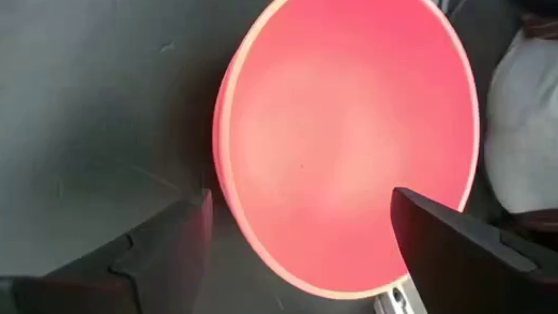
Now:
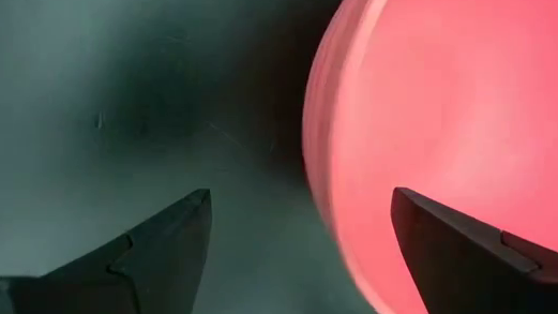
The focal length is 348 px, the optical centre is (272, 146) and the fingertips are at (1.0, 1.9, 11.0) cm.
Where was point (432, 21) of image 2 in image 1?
[297, 72]
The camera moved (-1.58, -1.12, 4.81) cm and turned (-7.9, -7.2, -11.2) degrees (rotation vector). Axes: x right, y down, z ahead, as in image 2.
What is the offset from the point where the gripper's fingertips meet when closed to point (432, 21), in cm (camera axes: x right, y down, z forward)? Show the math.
Same point in image 1: (297, 72)
Lens distortion: small
With the camera's turn undone = (297, 72) rotated by (7.9, 7.2, 11.2) degrees = (363, 29)
Parallax in x = 363 - 432 = -69 px
Pixels from centre = 363 - 272 = 91 px
Depth = (focal length * move right - pixels from centre * move ahead) / parallax = (348 * (-1.58) - 91 * 4.81) / (-69) = (-549.84 - 437.71) / (-69) = -987.55 / (-69) = 14.3 cm
Right of the camera = (x - centre x) * depth / focal length = (432 - 272) * 14.3 / 348 = 6.6 cm
Down from the camera = (y - centre y) * depth / focal length = (21 - 146) * 14.3 / 348 = -5.1 cm
Offset = (right, down, depth) - fingertips = (6.6, -5.1, 14.3) - (1.0, 1.9, 11.0) = (5.6, -7.0, 3.3) cm
Between the fingers? no
